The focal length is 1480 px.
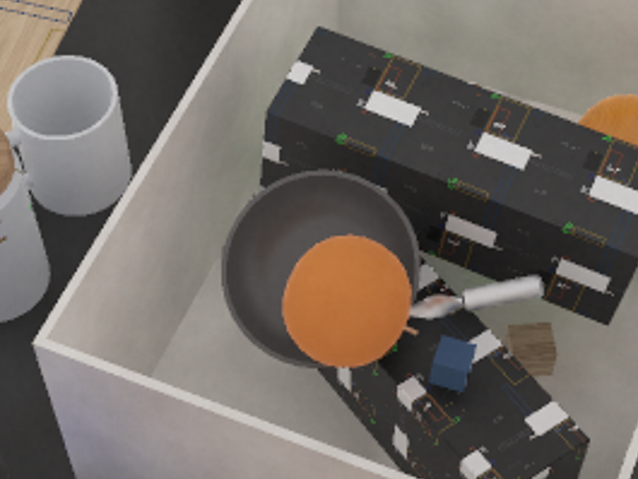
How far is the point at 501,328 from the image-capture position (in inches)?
37.42

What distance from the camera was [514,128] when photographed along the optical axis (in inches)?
33.24

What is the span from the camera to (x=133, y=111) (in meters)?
1.064

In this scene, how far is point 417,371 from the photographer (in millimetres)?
827

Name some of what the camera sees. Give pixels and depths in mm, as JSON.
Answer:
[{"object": "block", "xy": [533, 347], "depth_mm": 913}]

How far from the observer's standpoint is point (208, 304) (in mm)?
963

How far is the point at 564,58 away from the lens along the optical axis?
3.340ft
